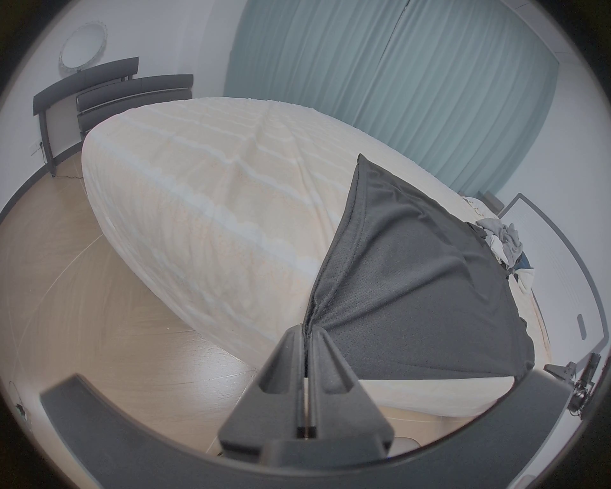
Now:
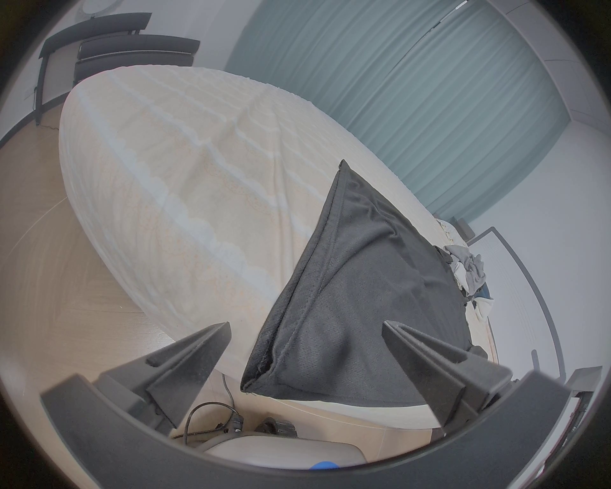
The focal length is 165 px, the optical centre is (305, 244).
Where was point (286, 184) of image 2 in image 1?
[315, 184]
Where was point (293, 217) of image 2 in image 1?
[329, 211]
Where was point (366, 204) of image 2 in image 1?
[389, 189]
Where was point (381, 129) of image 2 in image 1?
[387, 118]
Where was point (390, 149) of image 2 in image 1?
[400, 136]
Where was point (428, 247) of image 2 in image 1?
[460, 225]
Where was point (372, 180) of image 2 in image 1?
[391, 168]
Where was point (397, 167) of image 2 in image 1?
[411, 153]
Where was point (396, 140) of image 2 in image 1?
[404, 126]
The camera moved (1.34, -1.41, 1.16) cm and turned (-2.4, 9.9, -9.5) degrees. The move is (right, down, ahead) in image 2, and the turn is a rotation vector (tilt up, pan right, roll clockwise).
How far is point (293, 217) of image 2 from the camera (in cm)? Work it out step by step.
Same point in image 1: (329, 211)
Lens distortion: small
With the camera's turn undone = (329, 211) rotated by (2.4, -9.9, 9.5) degrees = (306, 206)
Shift in x = 306 - 293 = 13 px
Pixels from centre = 306 - 305 = 1 px
Depth = (focal length * move right - pixels from centre * move ahead) / shift = (165 * 1.34 - 1 * 1.16) / 13 = (221.1 - 1.16) / 13 = 219.94 / 13 = 16.9 cm
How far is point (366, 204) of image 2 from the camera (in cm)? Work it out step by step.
Same point in image 1: (389, 189)
Lens distortion: too large to triangulate
Depth ~ 28.1 cm
